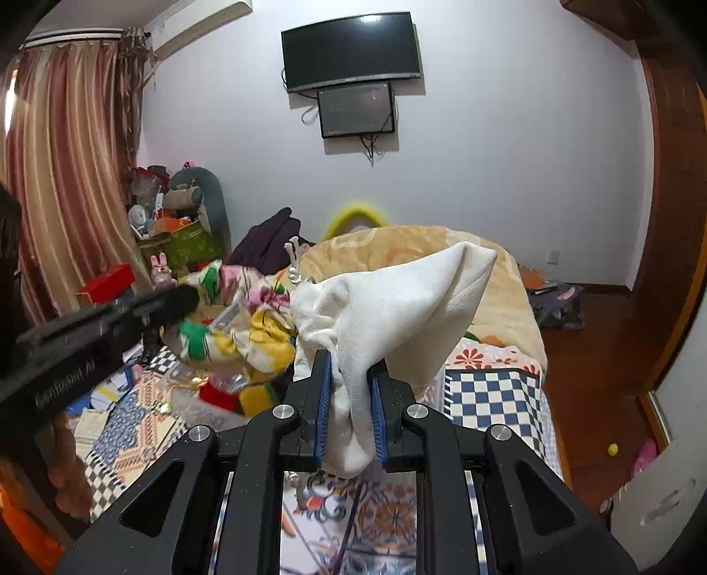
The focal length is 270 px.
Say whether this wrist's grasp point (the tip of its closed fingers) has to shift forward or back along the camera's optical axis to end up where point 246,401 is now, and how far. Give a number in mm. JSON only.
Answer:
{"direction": "forward", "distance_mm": 75}

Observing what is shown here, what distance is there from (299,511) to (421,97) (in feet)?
5.291

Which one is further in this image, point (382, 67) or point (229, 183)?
point (229, 183)

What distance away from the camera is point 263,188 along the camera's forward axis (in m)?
1.581

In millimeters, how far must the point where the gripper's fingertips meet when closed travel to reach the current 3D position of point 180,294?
102

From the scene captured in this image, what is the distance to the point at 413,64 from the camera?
0.994 meters

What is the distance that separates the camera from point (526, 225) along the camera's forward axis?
1.342 meters

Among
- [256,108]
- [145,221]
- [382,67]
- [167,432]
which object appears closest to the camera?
[167,432]

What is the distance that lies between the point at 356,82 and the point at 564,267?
5.588 feet

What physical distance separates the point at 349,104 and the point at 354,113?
0.202ft

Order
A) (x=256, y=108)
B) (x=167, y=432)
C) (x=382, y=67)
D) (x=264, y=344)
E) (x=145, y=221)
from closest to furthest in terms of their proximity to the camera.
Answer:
(x=264, y=344) → (x=167, y=432) → (x=382, y=67) → (x=256, y=108) → (x=145, y=221)

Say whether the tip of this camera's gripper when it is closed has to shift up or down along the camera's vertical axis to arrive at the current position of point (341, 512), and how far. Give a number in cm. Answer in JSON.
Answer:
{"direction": "down", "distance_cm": 14.2}

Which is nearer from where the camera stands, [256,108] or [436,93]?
[436,93]

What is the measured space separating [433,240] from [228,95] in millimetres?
1582

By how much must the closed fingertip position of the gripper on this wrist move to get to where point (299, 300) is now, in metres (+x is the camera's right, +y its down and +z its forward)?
(-0.024, -0.033, 0.006)

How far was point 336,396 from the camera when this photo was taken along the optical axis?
10.8 cm

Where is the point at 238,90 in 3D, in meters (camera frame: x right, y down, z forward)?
(-0.672, -1.268, 1.264)

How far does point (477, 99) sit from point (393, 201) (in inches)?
31.18

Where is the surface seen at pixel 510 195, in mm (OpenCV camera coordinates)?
(942, -556, 1284)

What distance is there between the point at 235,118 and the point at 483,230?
167.6cm

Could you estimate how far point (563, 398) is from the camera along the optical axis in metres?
0.814

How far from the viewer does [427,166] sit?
133.0cm

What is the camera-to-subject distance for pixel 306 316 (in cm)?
13.0

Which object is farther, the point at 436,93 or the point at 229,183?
the point at 229,183

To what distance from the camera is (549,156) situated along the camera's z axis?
1.092 metres

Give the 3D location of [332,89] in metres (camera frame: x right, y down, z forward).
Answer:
(-0.067, -1.066, 1.142)

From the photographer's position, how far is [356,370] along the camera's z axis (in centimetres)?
10.2
